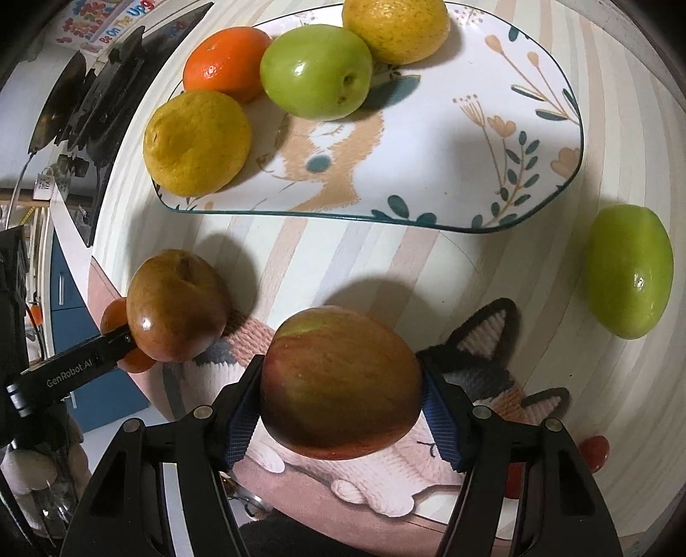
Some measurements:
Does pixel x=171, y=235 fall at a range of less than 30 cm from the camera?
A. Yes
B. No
A
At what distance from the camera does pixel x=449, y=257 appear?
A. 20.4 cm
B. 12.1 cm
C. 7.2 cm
B
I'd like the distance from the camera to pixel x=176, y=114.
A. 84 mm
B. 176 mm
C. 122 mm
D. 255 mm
A
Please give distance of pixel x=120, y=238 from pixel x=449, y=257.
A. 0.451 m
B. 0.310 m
B
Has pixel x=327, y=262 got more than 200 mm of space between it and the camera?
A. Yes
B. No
B
